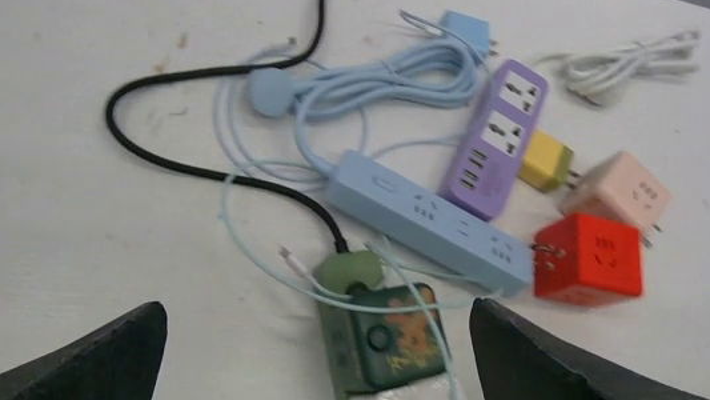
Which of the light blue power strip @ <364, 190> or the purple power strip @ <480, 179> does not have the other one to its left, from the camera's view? the light blue power strip
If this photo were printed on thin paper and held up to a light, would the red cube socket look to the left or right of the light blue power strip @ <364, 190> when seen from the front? right
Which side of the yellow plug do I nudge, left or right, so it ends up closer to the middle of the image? right
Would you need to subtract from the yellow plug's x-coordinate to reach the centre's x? yes
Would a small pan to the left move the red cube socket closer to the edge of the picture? yes
